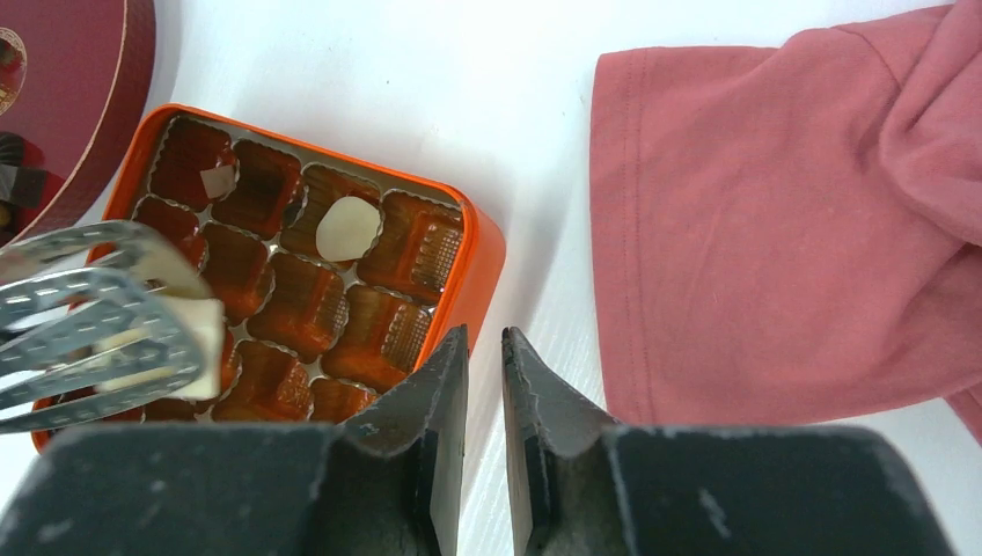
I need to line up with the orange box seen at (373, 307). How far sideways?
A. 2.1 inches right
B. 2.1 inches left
B. 2.1 inches left
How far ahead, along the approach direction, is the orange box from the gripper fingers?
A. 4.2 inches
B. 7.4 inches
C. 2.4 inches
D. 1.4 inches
C. 2.4 inches
